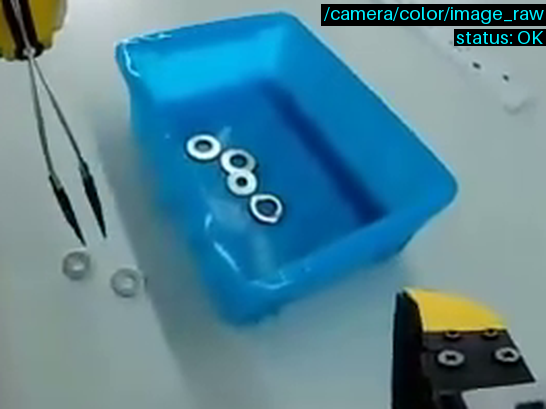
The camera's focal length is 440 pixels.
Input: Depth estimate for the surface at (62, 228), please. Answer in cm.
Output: Looks like 20.8 centimeters.
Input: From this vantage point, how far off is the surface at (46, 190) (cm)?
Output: Around 21.8 centimeters.
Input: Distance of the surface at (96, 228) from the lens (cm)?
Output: Looks like 21.2 centimeters.
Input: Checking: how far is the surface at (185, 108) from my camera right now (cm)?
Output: That's 27.1 centimeters.
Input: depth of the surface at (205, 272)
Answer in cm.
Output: Somewhere near 19.8 centimeters.
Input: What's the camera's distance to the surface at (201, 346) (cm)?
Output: Somewhere near 18.9 centimeters.
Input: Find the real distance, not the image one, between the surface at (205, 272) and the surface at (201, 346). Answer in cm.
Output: They're about 3.5 centimeters apart.
